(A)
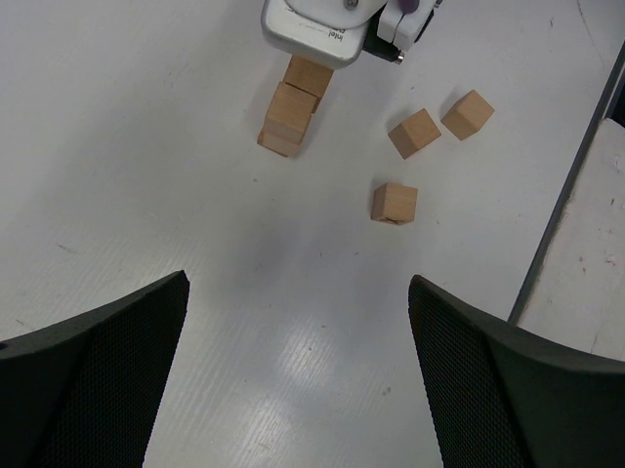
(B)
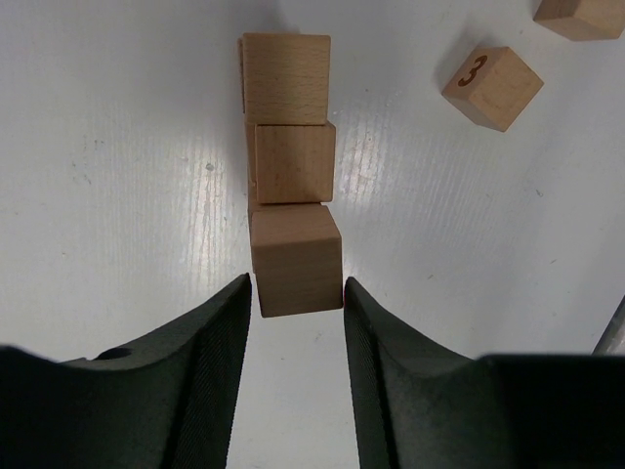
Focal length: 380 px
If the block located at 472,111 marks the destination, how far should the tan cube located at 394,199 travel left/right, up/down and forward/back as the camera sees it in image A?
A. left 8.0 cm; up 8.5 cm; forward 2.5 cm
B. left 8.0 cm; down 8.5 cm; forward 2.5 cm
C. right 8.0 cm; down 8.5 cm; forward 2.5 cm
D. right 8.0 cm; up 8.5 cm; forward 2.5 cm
D
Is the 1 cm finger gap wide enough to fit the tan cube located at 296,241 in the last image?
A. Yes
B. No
B
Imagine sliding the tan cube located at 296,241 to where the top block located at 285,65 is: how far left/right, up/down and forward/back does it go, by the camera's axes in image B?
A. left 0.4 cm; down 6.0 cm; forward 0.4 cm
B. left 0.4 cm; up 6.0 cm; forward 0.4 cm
B
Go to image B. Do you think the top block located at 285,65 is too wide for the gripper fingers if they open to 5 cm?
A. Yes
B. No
B
